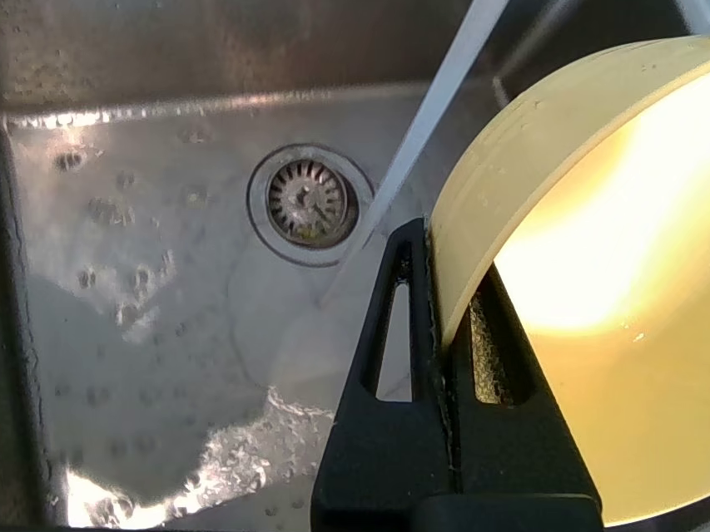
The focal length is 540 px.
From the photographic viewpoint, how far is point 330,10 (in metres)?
0.400

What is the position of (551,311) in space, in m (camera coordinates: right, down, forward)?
(0.062, 0.014, 0.168)

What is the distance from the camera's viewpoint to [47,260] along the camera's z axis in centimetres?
41.6

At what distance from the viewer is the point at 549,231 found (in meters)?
0.160

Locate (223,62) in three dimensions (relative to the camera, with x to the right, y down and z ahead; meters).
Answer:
(-0.105, -0.163, 0.434)

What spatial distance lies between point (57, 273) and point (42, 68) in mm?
148

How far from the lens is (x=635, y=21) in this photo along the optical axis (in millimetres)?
403

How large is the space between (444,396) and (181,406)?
364 millimetres

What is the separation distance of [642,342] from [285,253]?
347 millimetres

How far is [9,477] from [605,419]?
0.344 m

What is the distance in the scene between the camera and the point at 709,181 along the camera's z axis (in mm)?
145

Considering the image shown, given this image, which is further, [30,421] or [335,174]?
[335,174]

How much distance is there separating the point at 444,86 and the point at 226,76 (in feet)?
0.948

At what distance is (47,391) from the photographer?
38.8 centimetres

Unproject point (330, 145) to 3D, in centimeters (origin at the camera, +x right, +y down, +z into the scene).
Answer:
(-2.2, -11.3, 50.9)

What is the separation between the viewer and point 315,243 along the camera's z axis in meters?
0.484

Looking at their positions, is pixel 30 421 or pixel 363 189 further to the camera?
pixel 363 189

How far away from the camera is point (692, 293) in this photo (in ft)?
0.513

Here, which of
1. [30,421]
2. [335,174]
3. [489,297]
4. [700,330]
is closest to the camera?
[489,297]

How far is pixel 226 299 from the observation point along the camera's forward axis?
446mm

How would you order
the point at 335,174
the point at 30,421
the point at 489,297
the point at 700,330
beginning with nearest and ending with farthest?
the point at 489,297
the point at 700,330
the point at 30,421
the point at 335,174

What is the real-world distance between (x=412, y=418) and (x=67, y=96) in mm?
440
